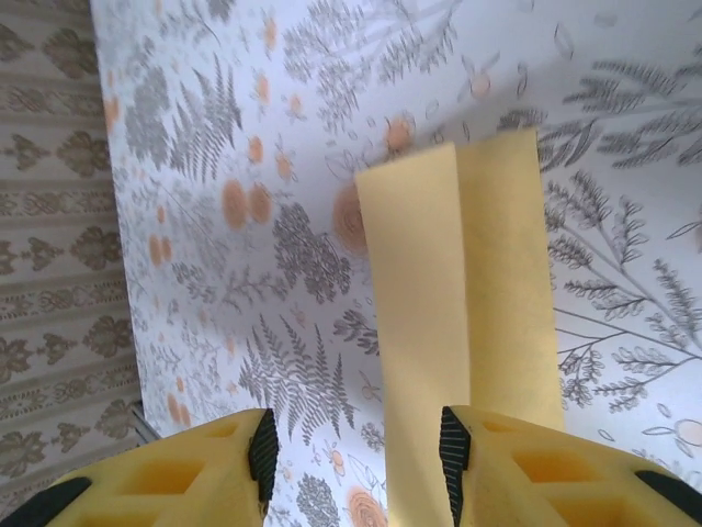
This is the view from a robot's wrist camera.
Input: Euclidean distance, fingertips → the sheet at (461, 286)?
Output: 10.5 cm.
